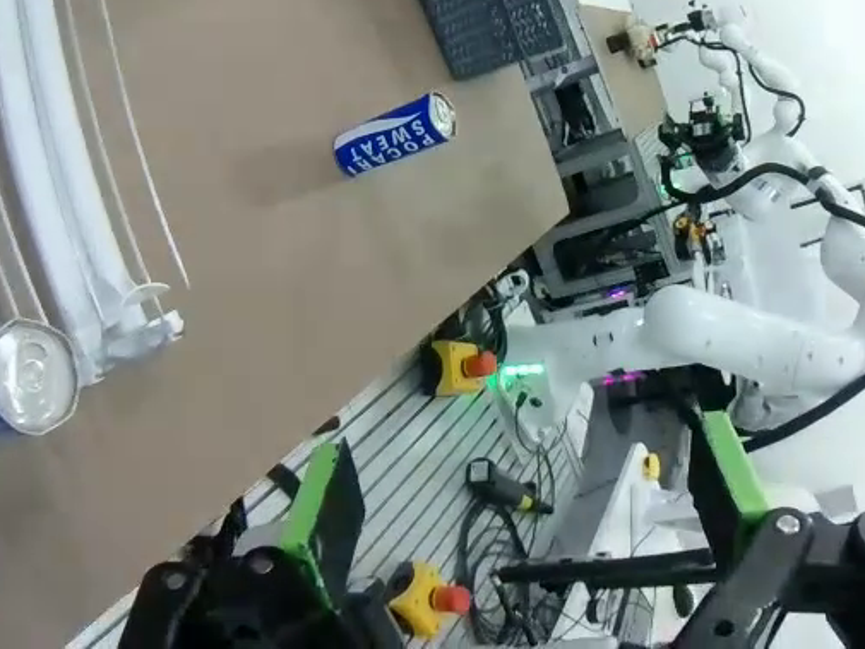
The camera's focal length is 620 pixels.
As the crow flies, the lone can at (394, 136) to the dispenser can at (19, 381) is 0.46 metres.
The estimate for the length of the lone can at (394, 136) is 0.14 metres.
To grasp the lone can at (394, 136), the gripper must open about 0.05 metres.
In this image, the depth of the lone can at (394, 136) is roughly 0.62 metres.
